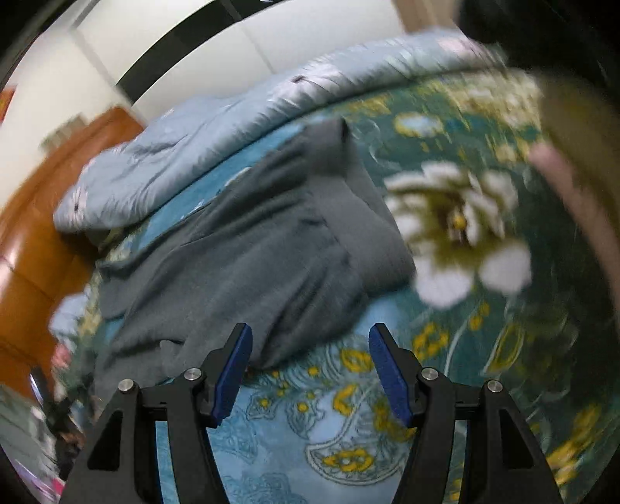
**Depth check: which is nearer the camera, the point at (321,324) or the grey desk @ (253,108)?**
There isn't a grey desk in this view.

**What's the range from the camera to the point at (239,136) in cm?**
48.6 centimeters

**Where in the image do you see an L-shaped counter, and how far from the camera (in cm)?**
I can't spot any L-shaped counter.

